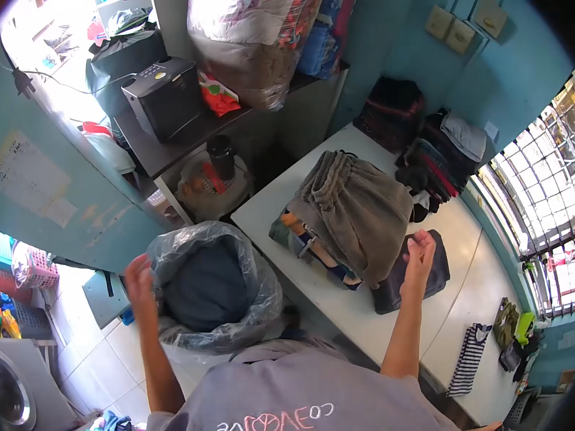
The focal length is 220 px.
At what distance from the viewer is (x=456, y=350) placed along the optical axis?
540mm

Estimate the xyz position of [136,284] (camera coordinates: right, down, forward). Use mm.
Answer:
(-267, 120, 312)

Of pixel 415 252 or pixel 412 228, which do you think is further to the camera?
pixel 412 228

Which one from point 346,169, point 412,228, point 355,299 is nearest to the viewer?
point 346,169

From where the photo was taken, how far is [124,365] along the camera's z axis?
838mm

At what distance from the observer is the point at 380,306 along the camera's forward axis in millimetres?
547

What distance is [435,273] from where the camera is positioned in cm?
57.3

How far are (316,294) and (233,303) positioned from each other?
23.4 centimetres

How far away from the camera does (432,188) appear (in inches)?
28.11

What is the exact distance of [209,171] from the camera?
3.019 ft

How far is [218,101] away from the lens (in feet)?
1.564

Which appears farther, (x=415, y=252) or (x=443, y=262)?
(x=443, y=262)

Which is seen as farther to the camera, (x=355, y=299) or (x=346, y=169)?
(x=355, y=299)

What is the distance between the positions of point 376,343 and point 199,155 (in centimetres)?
103.3

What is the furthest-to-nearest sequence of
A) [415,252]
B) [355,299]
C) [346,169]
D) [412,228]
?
1. [412,228]
2. [355,299]
3. [346,169]
4. [415,252]

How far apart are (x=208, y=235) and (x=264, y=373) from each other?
304mm

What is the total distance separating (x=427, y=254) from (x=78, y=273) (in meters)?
2.666

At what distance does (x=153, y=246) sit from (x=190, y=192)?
0.457 metres

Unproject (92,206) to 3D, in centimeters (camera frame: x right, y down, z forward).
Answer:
(-52.3, -3.1, 42.5)

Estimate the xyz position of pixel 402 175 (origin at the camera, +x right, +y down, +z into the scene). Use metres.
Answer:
(0.442, -0.156, 0.761)

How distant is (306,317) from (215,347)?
836 millimetres

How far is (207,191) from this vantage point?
0.888 meters

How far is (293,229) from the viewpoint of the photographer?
522mm
